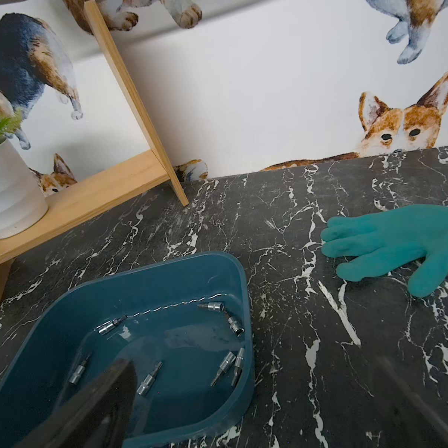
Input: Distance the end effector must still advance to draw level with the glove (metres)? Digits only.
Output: 0.202
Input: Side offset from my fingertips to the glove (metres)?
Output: right: 0.216
